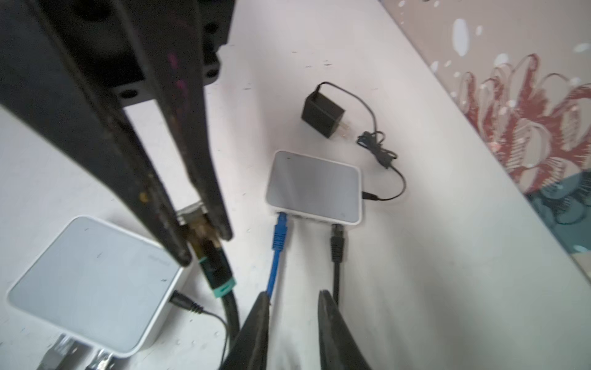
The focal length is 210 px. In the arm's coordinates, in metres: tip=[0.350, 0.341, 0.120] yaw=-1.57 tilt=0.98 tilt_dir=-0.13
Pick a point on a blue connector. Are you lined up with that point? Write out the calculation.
Blue connector: at (280, 234)
Where the gripper would land if it went straight down: (268, 302)
Error right in the picture ≈ 0.007 m
Error up in the picture ≈ 0.055 m
Picture right, in the arm's axes = (cos(yaw), sin(yaw)) = (cos(-1.57), sin(-1.57)) = (0.001, -1.000)
Picture up, in the arm's axes = (-sin(yaw), cos(yaw)) = (1.000, 0.001)
Move = error right × picture right + error up × picture up = 0.007 × (0.001, -1.000) + 0.055 × (1.000, 0.001) = (0.055, -0.007) m
Target = tip + move = (0.350, 0.341) + (0.055, -0.007) = (0.405, 0.334) m
Distance to move = √(0.055² + (-0.007)²) = 0.055 m
Lined up (within 0.02 m)? 0.055 ≥ 0.02, so no
